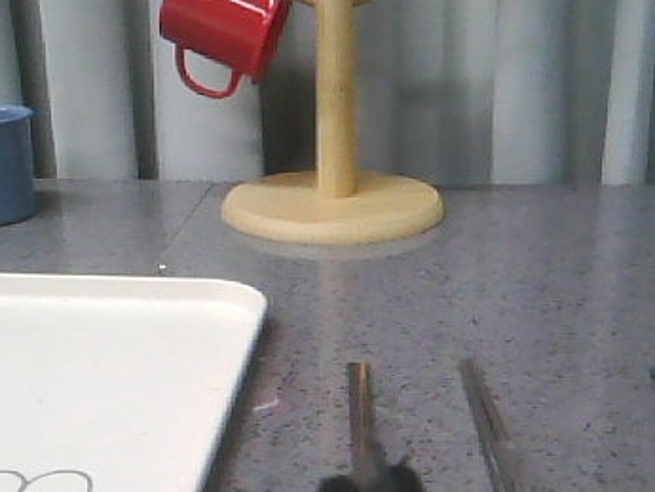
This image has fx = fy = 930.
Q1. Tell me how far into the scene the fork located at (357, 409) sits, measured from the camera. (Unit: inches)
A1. Approx. 14.3 inches.

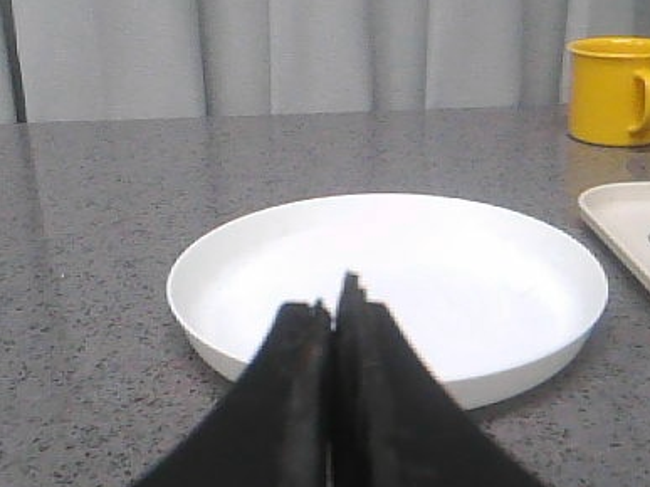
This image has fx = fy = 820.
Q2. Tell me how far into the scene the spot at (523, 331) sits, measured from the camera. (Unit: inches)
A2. Approx. 13.4 inches.

